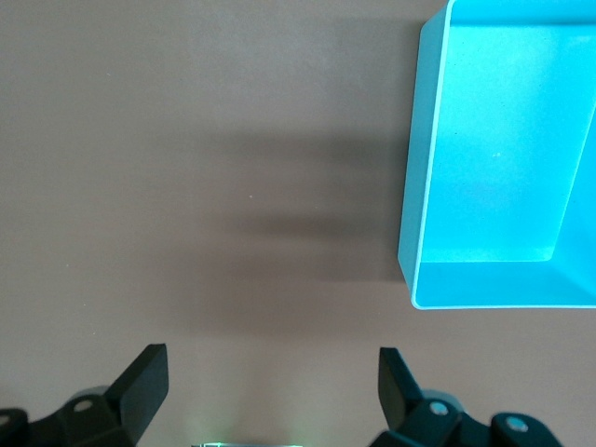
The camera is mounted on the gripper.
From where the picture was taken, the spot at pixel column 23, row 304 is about 20.5 in away.
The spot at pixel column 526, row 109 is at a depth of 17.0 in.
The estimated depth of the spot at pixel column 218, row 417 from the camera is 23.7 in.
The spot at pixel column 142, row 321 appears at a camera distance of 21.0 in.
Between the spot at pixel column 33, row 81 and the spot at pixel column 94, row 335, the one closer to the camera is the spot at pixel column 33, row 81.
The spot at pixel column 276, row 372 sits 22.4 in from the camera.
